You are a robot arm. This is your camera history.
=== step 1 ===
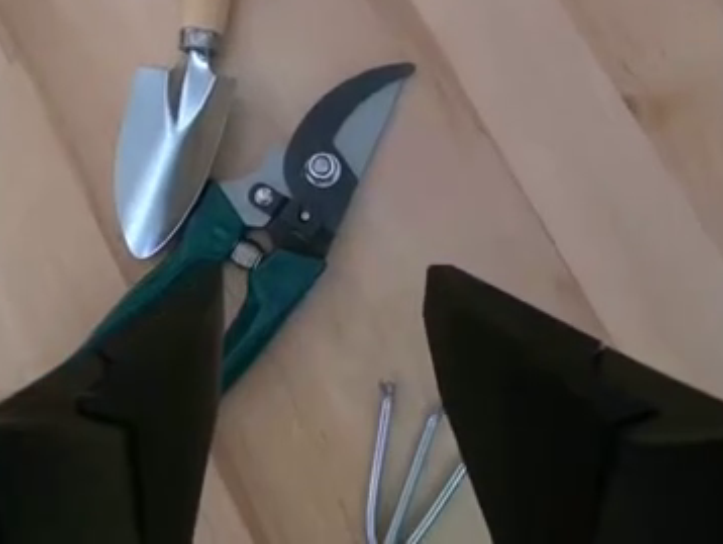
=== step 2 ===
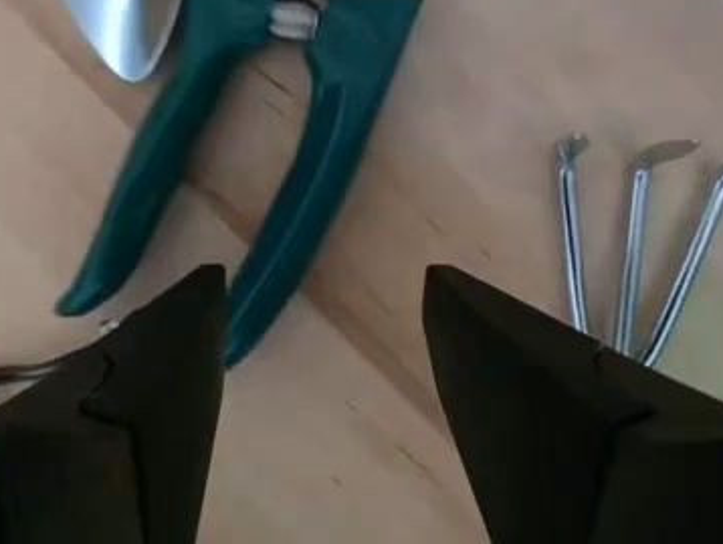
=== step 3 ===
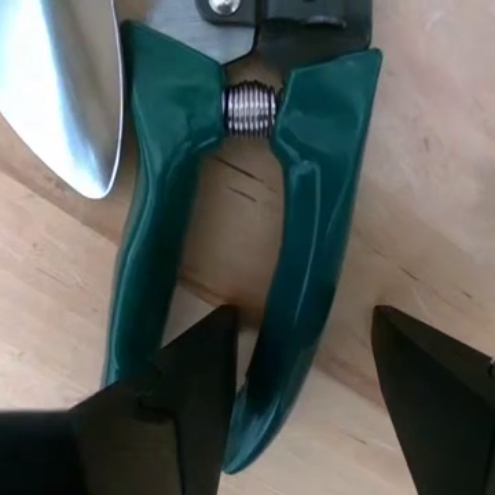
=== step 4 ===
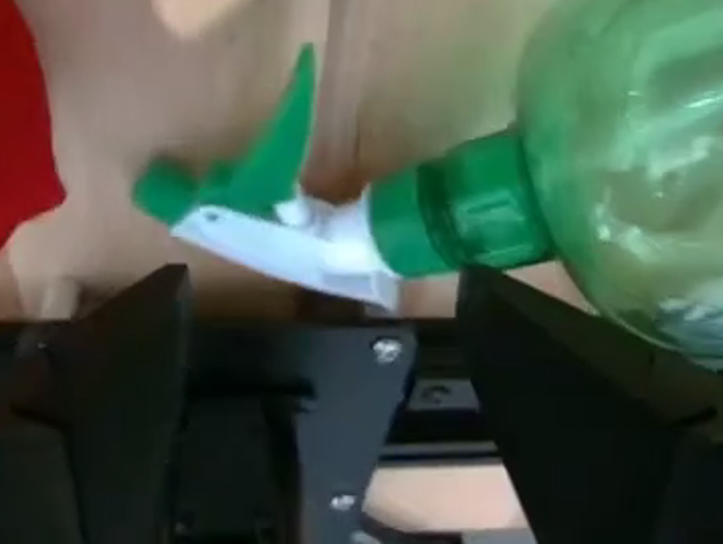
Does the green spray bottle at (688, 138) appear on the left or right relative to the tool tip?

right

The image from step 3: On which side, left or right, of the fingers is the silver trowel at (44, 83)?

left

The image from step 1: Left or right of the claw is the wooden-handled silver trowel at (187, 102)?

left

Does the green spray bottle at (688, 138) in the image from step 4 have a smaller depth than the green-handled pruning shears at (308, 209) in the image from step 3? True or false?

false

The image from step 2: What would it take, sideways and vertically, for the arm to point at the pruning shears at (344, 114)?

0.5 cm to the right and 2.3 cm up

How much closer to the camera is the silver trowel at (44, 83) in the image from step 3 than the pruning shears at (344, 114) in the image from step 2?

4.8 cm

